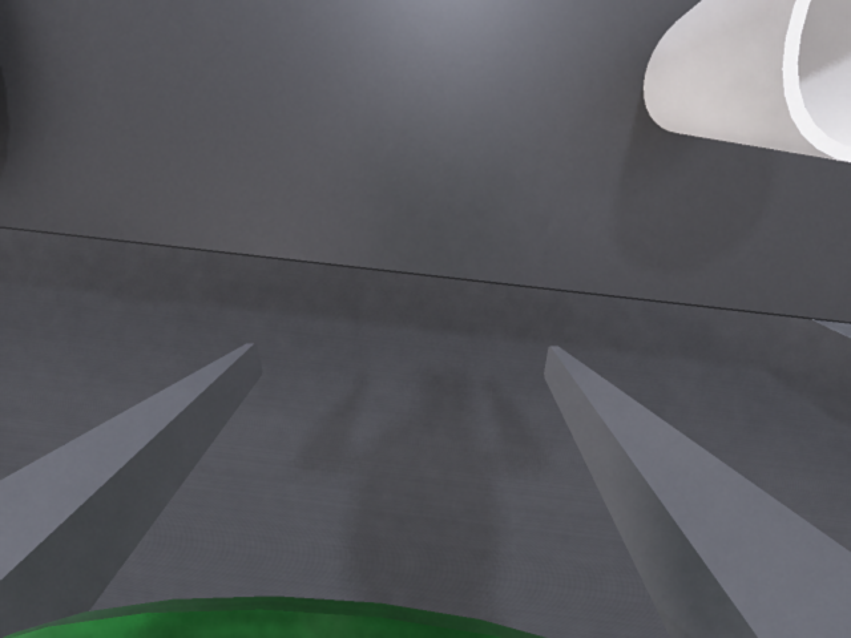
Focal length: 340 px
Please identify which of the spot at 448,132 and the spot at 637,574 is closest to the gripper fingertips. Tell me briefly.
It would be the spot at 448,132.
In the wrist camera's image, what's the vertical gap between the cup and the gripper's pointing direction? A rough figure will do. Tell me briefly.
Moving 9 centimeters up aligns it.
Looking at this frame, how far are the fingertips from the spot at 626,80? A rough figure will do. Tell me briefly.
The spot at 626,80 is 16 centimeters away.
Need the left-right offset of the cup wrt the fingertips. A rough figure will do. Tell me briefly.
Best guess: 10 centimeters to the right.
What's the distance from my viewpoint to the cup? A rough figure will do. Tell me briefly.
Approximately 9 centimeters.
